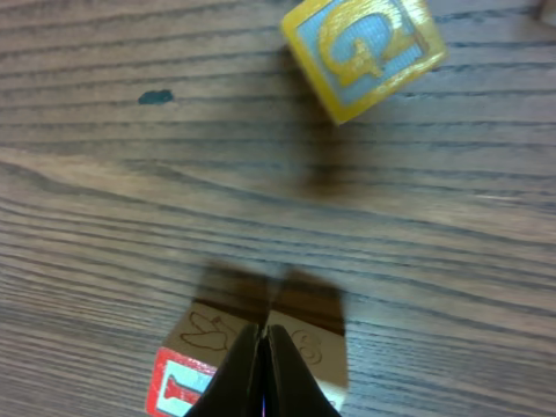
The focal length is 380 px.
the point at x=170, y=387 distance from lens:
125 mm.
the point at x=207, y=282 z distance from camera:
146 mm.
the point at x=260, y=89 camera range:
125 mm.
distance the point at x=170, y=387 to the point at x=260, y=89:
104 mm.
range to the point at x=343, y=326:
142 mm.
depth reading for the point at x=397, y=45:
88 mm.
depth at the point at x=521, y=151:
118 mm.
